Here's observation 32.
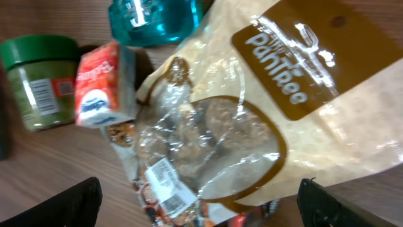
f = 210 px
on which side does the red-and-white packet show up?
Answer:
left
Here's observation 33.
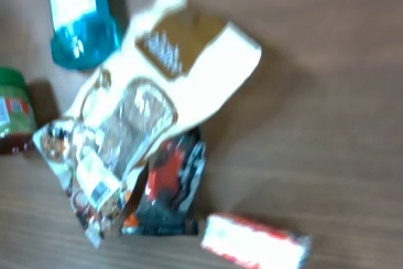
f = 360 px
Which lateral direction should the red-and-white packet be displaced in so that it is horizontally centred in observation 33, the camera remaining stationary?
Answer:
left
